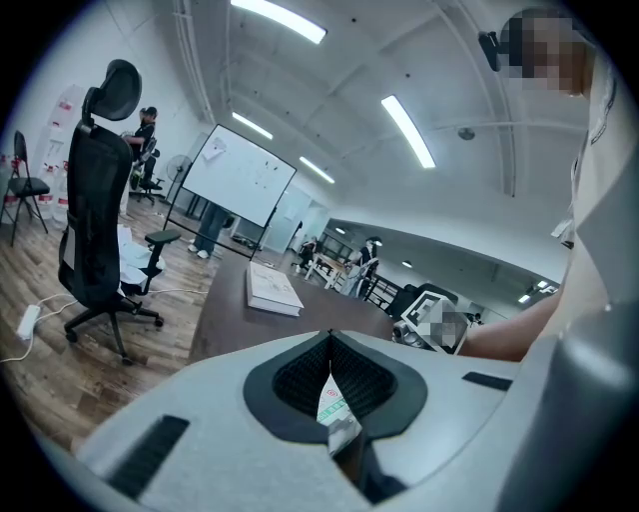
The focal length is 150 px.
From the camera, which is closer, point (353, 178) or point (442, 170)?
point (442, 170)

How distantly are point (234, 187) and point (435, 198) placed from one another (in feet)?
12.28

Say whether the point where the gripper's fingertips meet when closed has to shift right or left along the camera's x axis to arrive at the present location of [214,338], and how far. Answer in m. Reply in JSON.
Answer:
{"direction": "left", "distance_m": 0.214}

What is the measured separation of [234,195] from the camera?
163.9 centimetres

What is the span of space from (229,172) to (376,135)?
3193 mm

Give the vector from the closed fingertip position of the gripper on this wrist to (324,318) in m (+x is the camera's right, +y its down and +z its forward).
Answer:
(-0.010, 0.192, 0.462)

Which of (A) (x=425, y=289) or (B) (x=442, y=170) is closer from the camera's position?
(A) (x=425, y=289)

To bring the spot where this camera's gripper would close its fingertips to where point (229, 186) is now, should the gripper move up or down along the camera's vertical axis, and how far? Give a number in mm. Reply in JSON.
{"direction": "up", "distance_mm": 914}

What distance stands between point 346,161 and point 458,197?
3.42m

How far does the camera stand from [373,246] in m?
2.84

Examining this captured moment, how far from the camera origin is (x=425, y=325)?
0.16 metres

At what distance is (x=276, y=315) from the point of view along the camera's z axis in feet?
1.38

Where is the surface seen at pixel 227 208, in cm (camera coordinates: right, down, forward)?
(-122.7, -59.9, 165.3)

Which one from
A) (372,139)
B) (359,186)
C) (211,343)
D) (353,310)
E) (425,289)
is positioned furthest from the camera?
(359,186)

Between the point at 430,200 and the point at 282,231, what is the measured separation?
453.4 centimetres

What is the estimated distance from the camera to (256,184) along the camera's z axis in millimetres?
1700

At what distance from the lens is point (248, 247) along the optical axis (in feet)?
12.24

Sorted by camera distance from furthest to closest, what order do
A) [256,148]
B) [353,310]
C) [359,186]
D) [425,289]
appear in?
[359,186] → [256,148] → [425,289] → [353,310]

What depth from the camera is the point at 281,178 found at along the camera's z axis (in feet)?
5.86

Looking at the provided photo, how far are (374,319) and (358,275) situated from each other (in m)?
1.80

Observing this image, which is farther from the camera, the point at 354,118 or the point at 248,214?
the point at 354,118

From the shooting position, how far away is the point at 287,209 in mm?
5052

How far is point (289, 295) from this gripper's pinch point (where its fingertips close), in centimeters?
42.8

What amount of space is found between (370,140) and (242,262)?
4.00m

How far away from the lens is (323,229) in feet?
18.39

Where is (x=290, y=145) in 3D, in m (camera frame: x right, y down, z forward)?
(-1.174, -3.680, 4.303)

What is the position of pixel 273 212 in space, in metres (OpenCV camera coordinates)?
(-0.687, -0.577, 1.888)
